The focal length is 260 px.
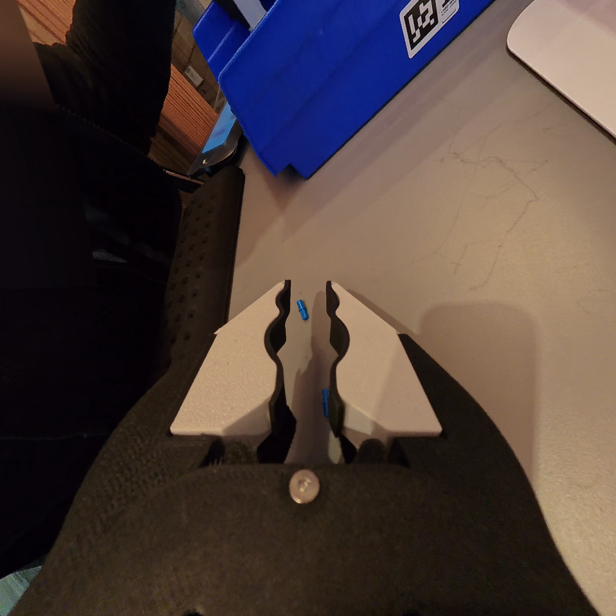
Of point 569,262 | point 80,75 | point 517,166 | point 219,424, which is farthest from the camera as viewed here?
point 80,75

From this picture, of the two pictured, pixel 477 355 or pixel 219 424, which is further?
pixel 477 355

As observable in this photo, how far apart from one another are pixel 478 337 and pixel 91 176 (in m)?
0.356

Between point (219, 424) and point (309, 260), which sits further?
point (309, 260)

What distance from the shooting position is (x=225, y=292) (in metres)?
0.251

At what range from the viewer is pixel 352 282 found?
0.180 metres

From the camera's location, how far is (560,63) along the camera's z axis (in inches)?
5.72

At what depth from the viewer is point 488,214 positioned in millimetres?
144

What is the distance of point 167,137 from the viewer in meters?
0.534

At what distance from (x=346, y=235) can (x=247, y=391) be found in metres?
0.155

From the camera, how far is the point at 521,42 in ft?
0.535

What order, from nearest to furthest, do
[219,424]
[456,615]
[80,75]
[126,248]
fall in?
[456,615] → [219,424] → [126,248] → [80,75]

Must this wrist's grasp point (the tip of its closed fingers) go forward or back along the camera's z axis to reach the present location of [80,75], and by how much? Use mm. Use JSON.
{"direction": "forward", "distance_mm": 177}

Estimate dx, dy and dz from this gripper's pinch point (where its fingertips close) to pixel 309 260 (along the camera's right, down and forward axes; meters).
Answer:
(0.000, -0.024, 0.059)

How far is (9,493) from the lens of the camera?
6.93 inches

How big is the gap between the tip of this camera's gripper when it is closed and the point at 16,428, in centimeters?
22.1

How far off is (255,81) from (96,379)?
259 millimetres

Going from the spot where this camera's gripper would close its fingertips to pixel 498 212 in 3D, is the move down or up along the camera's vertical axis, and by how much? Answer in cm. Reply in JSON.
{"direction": "up", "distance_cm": 3.7}

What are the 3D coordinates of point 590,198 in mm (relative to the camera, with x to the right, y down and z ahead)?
(131, -51, 120)

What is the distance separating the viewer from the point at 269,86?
17.8 centimetres

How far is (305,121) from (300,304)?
146 millimetres

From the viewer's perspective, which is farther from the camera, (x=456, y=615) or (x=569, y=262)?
(x=569, y=262)

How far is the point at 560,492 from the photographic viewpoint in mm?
96

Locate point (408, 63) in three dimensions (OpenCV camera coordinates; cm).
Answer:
(7.7, -18.8, 19.9)

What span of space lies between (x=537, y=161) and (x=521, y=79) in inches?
2.60

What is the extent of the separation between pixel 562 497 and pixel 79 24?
0.596m

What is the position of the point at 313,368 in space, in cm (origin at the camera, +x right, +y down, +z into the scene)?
(0.4, 4.1, 17.5)
